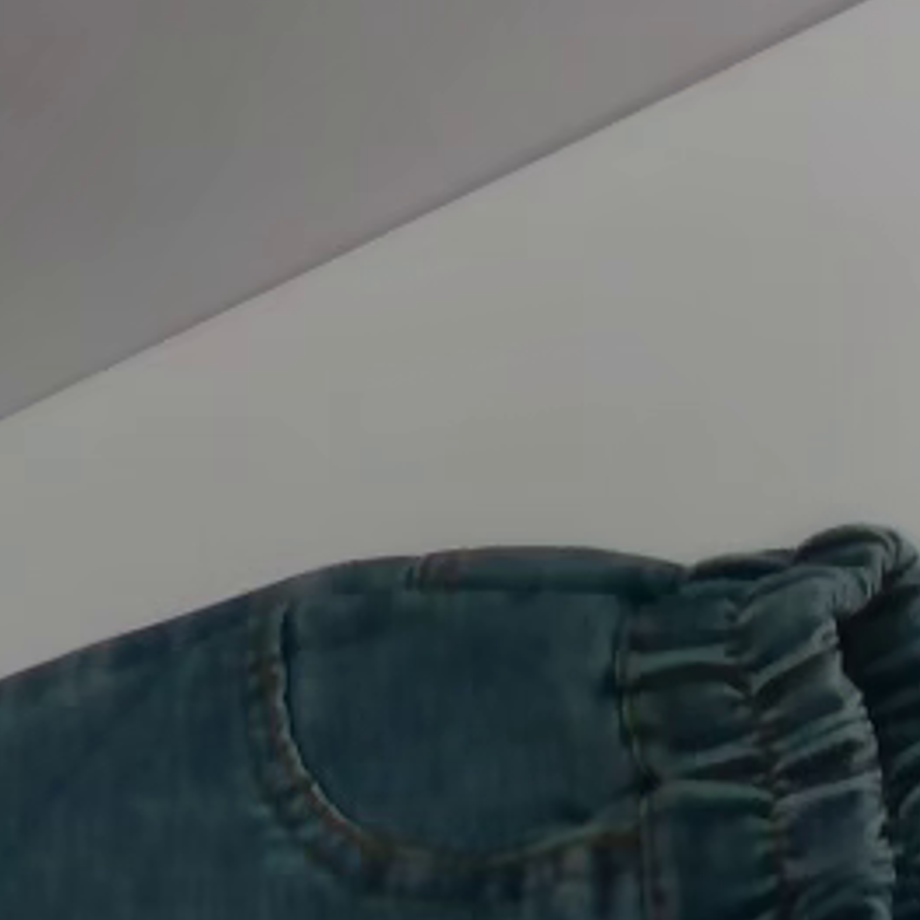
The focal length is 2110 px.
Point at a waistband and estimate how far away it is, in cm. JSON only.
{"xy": [816, 918], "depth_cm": 32.9}
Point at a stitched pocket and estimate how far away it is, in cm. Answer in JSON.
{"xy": [449, 760], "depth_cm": 38.6}
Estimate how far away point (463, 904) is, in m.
0.37
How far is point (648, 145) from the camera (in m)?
0.48
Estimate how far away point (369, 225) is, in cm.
49.9
